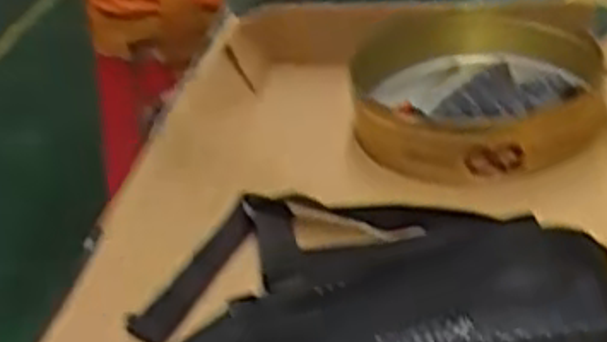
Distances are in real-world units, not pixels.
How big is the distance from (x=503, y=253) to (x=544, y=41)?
0.328m

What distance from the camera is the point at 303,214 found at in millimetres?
635

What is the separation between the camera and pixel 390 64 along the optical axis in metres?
0.803

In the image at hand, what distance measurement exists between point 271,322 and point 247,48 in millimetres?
370

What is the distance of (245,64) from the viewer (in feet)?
2.687

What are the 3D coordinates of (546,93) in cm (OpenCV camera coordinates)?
(18.2, -5.9, 71.3)

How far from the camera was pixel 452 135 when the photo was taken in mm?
634

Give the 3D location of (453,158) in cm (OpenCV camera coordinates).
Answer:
(10.1, -0.9, 64.4)

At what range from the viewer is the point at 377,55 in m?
0.793

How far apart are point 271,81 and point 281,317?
36.6 cm

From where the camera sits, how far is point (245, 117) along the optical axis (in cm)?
79.4

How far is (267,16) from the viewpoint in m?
0.778

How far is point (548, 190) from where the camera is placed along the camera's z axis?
66.3 centimetres

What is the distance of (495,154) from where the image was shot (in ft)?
2.123

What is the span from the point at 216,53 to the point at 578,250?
1.330 feet

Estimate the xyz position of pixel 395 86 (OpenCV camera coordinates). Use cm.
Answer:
(7.7, -7.0, 80.3)
